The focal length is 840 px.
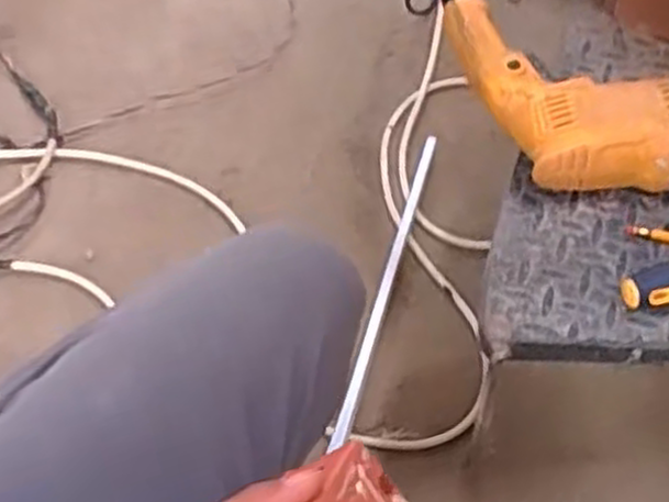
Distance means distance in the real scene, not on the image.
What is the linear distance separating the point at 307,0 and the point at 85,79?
0.923ft

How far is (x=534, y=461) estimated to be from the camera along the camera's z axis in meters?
0.776

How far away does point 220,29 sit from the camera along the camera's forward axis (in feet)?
3.632

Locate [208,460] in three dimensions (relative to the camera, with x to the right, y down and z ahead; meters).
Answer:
(-0.073, 0.127, 0.516)

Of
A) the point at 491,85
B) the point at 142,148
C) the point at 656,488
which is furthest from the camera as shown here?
the point at 142,148

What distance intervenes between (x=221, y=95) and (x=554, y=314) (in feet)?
1.895

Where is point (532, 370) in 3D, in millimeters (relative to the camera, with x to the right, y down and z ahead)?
(197, 119, 806)

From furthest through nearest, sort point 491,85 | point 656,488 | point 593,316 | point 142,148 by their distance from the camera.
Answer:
point 142,148 > point 656,488 > point 491,85 > point 593,316

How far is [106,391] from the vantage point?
0.526 m

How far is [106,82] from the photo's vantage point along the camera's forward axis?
1075 millimetres

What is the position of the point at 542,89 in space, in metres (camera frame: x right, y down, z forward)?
(0.161, -0.123, 0.640)

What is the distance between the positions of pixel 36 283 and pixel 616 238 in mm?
603

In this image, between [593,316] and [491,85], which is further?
[491,85]

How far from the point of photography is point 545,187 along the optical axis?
642mm

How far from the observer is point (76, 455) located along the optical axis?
508mm

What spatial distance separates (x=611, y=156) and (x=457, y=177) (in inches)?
14.67

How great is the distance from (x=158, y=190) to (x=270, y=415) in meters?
0.508

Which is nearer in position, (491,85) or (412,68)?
(491,85)

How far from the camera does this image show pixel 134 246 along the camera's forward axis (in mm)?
955

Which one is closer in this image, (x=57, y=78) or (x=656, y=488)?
(x=656, y=488)

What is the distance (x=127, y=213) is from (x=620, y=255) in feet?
1.844

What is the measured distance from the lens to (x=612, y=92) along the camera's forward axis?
627 mm

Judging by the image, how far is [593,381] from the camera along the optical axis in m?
0.796
